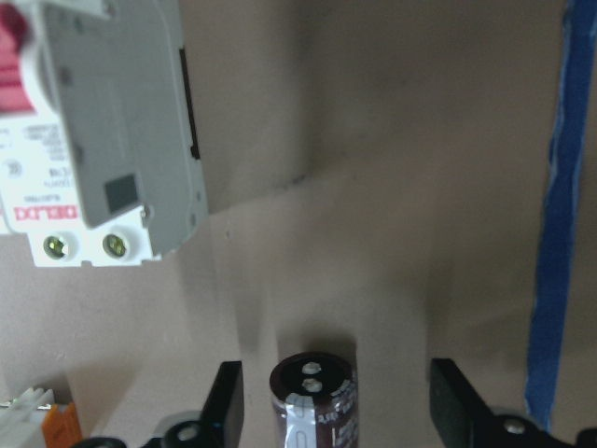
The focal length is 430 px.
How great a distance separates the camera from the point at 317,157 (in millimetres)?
143

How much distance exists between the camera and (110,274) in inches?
6.58

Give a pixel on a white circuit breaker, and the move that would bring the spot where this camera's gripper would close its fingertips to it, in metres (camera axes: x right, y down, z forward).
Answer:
(104, 131), offset (-0.056, -0.079, -0.065)

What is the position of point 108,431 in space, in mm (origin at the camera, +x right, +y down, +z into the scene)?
(-86, 92, 191)

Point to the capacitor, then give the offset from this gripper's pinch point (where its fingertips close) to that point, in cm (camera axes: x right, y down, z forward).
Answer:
(314, 404), offset (-0.8, 0.0, -2.1)

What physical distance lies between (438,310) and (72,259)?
0.388 feet

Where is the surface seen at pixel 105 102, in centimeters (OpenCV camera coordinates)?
(-4.4, -2.7, 9.6)

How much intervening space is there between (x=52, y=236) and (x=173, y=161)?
1.51 inches

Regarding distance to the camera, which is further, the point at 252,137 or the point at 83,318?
the point at 83,318

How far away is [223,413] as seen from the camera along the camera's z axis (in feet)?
0.390

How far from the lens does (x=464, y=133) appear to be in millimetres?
135

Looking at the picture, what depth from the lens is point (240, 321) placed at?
0.165 meters

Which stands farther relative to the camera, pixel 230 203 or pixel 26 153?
pixel 230 203

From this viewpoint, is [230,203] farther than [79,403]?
No

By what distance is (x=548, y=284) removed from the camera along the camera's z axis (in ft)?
0.474

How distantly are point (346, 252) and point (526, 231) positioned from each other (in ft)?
0.194

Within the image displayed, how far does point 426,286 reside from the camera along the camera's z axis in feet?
0.494

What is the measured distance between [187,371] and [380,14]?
0.148 meters

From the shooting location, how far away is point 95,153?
9.2cm
